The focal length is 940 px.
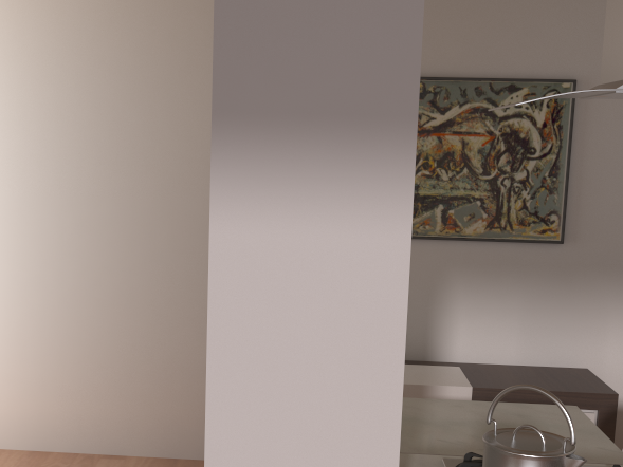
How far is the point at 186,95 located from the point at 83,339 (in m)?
1.39

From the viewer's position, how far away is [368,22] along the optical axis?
183cm

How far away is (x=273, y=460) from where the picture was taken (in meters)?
1.91

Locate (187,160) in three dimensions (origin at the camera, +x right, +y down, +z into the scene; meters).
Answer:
(-0.63, -0.38, 4.79)

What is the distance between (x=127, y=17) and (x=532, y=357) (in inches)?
106

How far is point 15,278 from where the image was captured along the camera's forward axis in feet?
15.9

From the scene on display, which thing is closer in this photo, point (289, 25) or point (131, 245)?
point (289, 25)

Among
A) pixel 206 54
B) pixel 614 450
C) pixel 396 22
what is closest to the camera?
pixel 396 22

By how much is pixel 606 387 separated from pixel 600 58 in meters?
1.58

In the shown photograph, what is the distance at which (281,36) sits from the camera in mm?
1835

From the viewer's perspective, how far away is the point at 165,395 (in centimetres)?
490

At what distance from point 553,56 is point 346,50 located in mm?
3143

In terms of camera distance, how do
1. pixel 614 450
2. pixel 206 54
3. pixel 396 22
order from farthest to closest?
pixel 206 54 > pixel 614 450 > pixel 396 22

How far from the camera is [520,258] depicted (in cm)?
483

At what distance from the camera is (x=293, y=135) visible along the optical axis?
1.85m

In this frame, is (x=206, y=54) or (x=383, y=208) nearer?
(x=383, y=208)

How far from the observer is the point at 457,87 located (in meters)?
4.74

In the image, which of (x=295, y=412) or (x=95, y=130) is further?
(x=95, y=130)

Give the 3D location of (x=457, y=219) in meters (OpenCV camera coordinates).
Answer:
(0.73, -0.07, 4.80)

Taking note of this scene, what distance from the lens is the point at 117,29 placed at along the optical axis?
473 cm

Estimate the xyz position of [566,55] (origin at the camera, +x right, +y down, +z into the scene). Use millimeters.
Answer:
(1227, -858, 4734)

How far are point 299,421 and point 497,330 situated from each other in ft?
10.2

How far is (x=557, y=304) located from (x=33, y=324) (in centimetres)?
272
